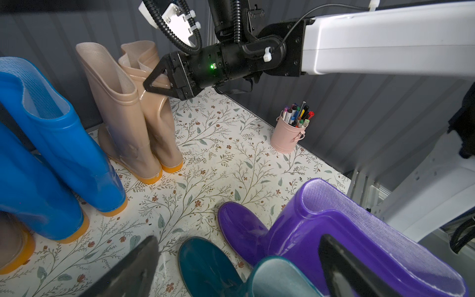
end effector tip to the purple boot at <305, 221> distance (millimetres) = 116
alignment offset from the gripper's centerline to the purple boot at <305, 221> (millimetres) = right: 74 and down: 60
